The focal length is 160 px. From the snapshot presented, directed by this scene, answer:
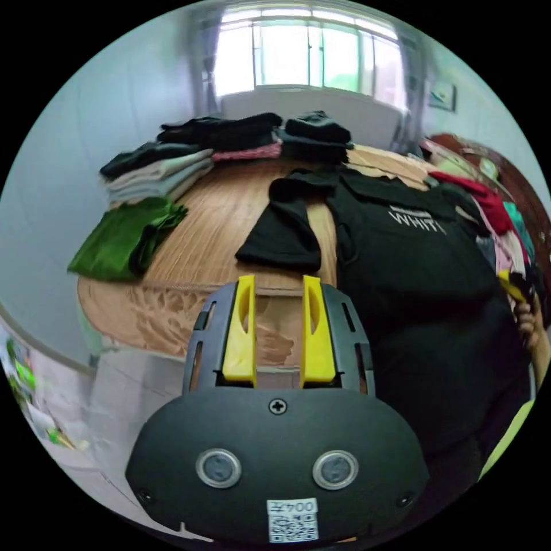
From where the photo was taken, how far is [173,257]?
1.061 feet

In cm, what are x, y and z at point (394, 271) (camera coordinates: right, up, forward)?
(22.9, 1.9, 26.9)

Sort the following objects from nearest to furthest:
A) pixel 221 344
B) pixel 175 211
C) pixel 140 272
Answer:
pixel 221 344
pixel 140 272
pixel 175 211

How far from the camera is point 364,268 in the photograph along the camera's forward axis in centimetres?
25.9

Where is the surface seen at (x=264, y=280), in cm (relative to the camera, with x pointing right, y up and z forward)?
(-2.4, 0.1, 27.8)

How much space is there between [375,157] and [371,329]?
59.18 inches

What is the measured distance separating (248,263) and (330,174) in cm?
53.4

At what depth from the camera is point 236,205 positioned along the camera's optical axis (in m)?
0.44

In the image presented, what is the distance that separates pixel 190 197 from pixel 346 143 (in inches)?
31.27

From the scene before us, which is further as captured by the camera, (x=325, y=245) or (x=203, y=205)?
(x=203, y=205)

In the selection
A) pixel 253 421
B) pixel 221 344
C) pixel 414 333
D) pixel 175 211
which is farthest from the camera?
pixel 175 211

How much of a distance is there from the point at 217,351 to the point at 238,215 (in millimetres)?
408

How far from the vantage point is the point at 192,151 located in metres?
0.51

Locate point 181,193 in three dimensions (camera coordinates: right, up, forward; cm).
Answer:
(-38.8, 35.5, 52.6)

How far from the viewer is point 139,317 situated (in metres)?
0.29

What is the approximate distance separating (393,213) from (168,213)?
0.70 meters

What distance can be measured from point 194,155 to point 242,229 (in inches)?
20.88

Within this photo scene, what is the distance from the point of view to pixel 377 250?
0.975ft

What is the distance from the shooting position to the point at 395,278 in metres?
0.26

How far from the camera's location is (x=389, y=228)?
0.36 meters

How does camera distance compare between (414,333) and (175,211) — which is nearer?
(414,333)

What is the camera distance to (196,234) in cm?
36.9
